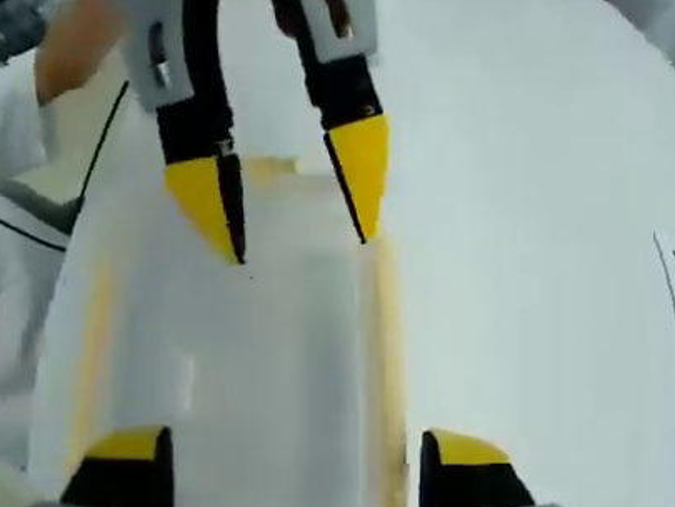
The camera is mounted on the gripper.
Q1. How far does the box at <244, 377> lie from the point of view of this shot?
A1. Around 185 millimeters.

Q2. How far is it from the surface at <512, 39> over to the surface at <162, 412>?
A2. Around 566 millimeters.

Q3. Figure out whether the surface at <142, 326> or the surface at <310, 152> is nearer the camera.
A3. The surface at <142, 326>.

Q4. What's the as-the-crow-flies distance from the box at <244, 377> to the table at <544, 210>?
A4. Around 244 millimeters.

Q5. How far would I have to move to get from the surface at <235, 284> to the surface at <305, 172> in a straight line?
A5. Around 98 millimeters.

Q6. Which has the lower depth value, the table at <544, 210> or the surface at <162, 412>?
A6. The surface at <162, 412>.

